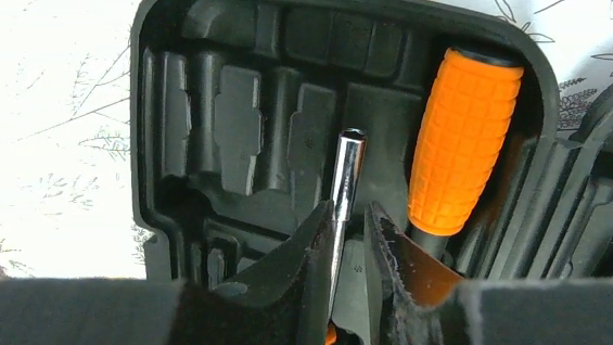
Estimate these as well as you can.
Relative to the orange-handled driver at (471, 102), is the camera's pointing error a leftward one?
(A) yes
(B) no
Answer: (A) yes
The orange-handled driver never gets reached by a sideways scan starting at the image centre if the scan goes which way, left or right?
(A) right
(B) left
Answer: (B) left
